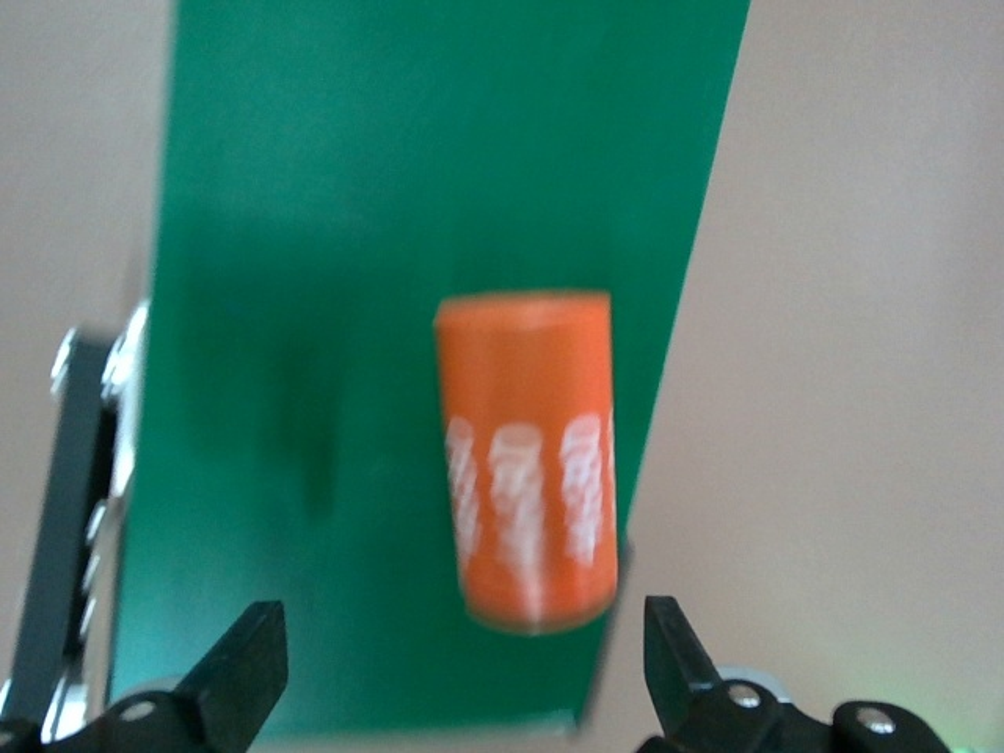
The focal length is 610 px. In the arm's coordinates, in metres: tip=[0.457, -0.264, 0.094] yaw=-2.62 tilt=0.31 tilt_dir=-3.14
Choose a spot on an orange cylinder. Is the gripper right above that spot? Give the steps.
Orange cylinder: pixel (524, 356)
Spot straight below the gripper: (463, 599)
Offset right in the image ~ 0.014 m
Offset up in the image ~ 0.071 m
Image right, in the arm's axes = (cos(yaw), sin(yaw)) = (cos(-2.62), sin(-2.62)) = (-0.867, -0.498)
Image up, in the arm's axes = (-sin(yaw), cos(yaw)) = (0.498, -0.867)
Move = offset right * image right + offset up * image up = 0.014 * (-0.867, -0.498) + 0.071 * (0.498, -0.867) = (0.023, -0.069) m
Goal = tip + move = (0.457, -0.264) + (0.023, -0.069) = (0.480, -0.333) m
Distance to move = sqrt(0.023**2 + (-0.069)**2) = 0.073 m
Lined up (within 0.02 m)? 0.073 >= 0.02, so no
